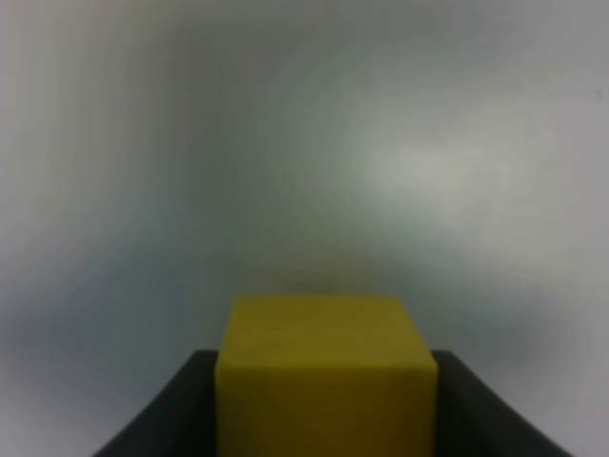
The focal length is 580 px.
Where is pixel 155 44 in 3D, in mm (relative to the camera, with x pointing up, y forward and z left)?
(46, 148, 37)

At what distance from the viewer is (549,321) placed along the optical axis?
161 mm

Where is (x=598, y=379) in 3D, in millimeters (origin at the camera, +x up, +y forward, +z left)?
(-44, 165, -83)

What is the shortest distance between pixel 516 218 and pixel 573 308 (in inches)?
1.22

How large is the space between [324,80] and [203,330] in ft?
0.261

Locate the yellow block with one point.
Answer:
(324, 376)

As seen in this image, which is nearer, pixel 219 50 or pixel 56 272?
pixel 219 50

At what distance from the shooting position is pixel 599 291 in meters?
0.158

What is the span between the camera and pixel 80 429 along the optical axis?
18.3cm

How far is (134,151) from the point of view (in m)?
0.156

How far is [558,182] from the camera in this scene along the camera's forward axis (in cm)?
15.0

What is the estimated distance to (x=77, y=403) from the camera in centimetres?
18.1

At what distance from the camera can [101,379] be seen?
0.583 ft

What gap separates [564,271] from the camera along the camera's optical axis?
15.7 centimetres

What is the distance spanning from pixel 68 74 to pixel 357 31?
75mm

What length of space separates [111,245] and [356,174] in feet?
0.235

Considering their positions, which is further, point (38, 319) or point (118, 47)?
point (38, 319)
